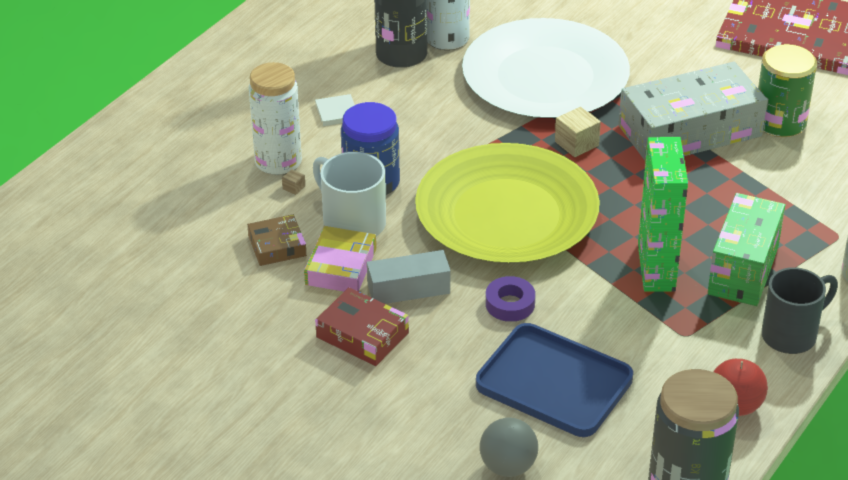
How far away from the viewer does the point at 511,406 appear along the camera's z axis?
2172 millimetres

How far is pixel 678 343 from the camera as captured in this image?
2252 mm

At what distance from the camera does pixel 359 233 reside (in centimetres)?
236.7

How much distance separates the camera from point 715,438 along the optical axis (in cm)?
195.9

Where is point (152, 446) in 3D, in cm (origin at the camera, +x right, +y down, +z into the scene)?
(-31.4, 23.9, 213.0)

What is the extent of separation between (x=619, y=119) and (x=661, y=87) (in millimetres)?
76

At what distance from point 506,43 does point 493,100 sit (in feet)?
0.49

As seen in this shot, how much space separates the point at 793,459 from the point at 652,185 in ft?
3.29

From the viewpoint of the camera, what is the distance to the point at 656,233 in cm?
225.4

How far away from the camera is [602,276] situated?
2341 mm

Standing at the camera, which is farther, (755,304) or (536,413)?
(755,304)

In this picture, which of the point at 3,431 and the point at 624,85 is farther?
the point at 624,85

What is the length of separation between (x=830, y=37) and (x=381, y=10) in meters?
0.66

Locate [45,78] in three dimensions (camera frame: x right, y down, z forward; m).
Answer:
(-0.796, -0.340, 3.873)

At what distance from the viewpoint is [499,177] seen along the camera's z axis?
2482mm

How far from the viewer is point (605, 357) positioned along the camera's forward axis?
2.22m

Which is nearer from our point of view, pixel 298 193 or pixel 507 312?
pixel 507 312
